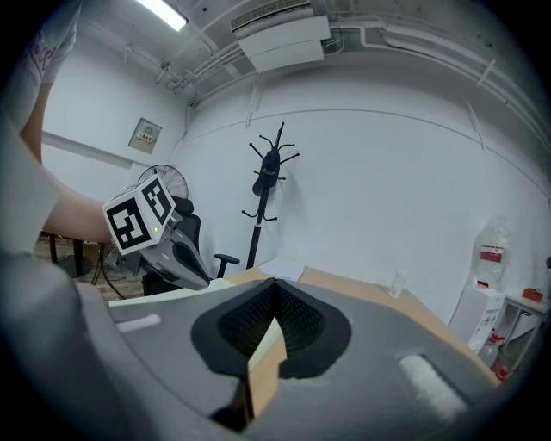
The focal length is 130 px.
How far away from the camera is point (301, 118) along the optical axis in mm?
1032

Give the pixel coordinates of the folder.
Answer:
(164, 295)

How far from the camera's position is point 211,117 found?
1.656 m

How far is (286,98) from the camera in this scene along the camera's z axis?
1.135 meters

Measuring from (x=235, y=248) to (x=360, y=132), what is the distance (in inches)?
58.00

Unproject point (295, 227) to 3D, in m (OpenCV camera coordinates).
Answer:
(0.153, 0.083, 0.962)

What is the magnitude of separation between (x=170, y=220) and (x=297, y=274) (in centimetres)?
68.1

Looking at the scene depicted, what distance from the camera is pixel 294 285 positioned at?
0.310 feet

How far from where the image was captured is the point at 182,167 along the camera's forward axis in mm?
1782

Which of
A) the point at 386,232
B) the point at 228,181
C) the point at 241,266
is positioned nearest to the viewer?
the point at 386,232

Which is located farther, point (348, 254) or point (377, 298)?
point (348, 254)

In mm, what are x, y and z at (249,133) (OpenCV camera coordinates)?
(-285, -919, 1267)

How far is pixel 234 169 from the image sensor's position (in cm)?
128.5

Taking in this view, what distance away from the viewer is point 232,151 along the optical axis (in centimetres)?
133.3

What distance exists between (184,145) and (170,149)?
1.036 feet

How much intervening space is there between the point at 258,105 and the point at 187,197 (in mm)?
1468

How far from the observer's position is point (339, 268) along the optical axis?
2.630ft
